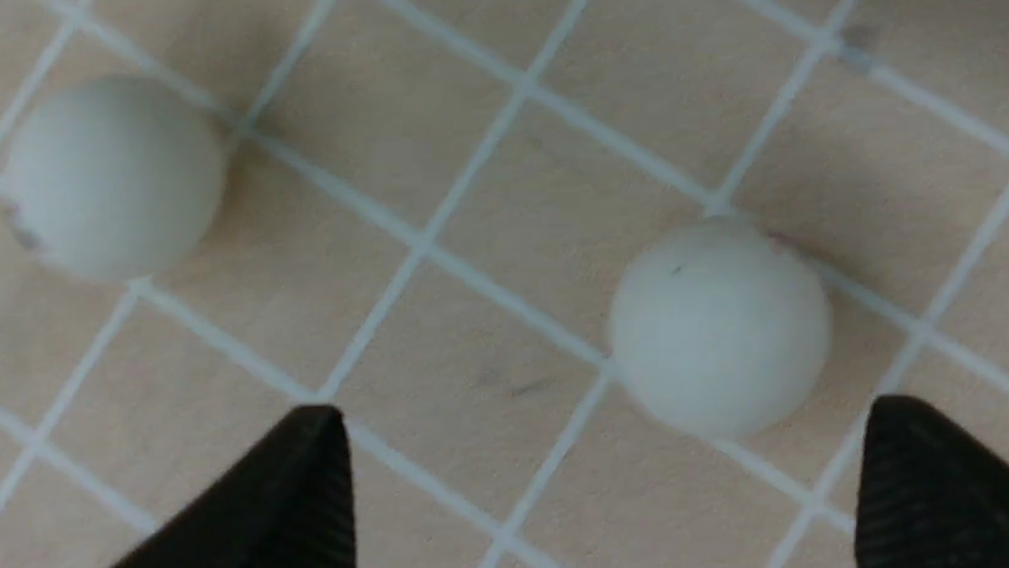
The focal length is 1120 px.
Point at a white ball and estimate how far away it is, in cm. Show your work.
Pixel: (718, 305)
Edge pixels: (622, 277), (814, 383)
Apparent span = √((814 - 622)² + (383 - 277)²) = 219 px
Physical span ≈ 3.8 cm
Depth = focal length · physical span / apparent span = 1120 · 3.8 / 219 = 19.4 cm
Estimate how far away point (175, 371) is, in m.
0.238
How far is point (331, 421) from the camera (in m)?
0.110
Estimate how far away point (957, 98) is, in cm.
22.5
